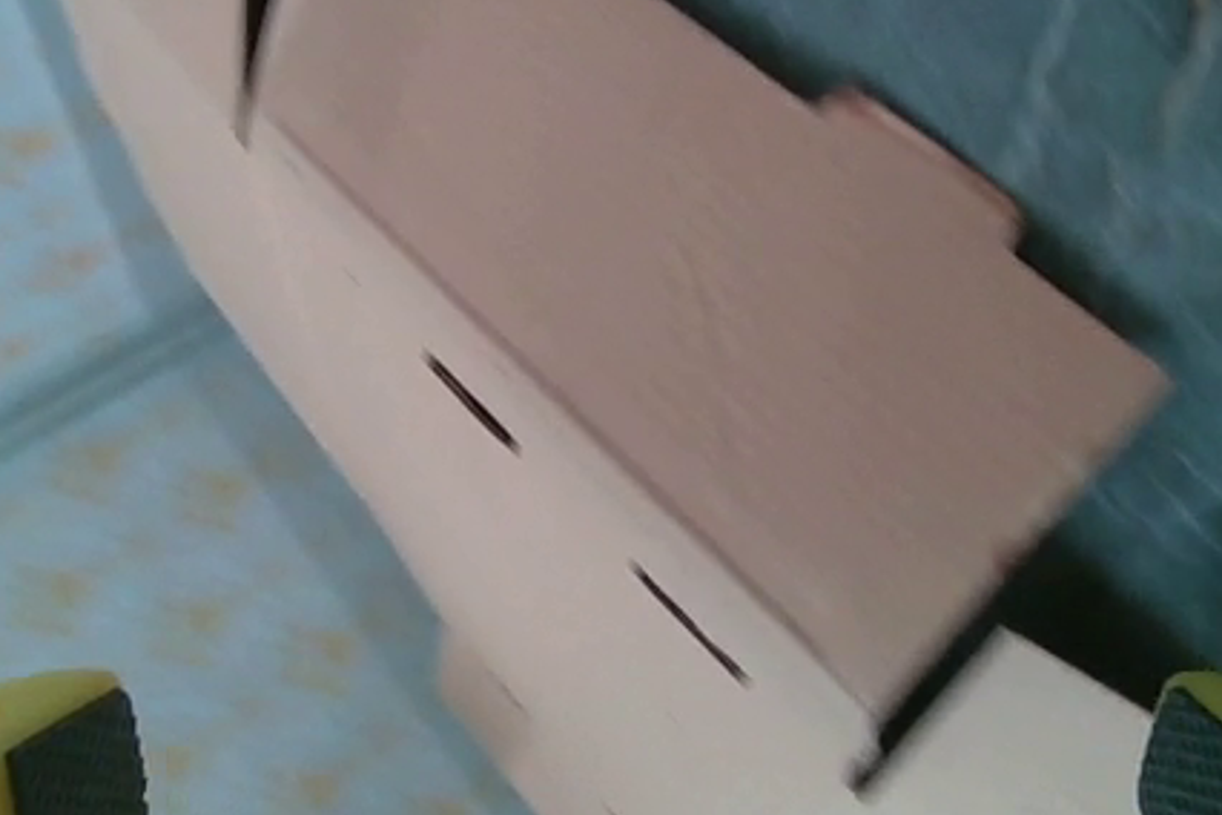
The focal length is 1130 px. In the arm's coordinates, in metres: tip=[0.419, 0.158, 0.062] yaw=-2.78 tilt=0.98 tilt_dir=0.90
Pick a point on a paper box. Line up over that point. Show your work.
Paper box: at (687, 365)
Where the gripper would land: (802, 592)
Error right in the picture ≈ -0.022 m
Error up in the picture ≈ 0.008 m
Picture right, in the arm's axes = (cos(yaw), sin(yaw)) = (cos(-2.78), sin(-2.78)) = (-0.935, -0.354)
Picture up, in the arm's axes = (-sin(yaw), cos(yaw)) = (0.354, -0.935)
Move = error right × picture right + error up × picture up = -0.022 × (-0.935, -0.354) + 0.008 × (0.354, -0.935) = (0.023, 0.000) m
Target = tip + move = (0.419, 0.158) + (0.023, 0.000) = (0.442, 0.158) m
Length of the move = √(0.023² + 0.000²) = 0.023 m
Lined up to begin with (within 0.02 m)? 0.023 ≥ 0.02, so no
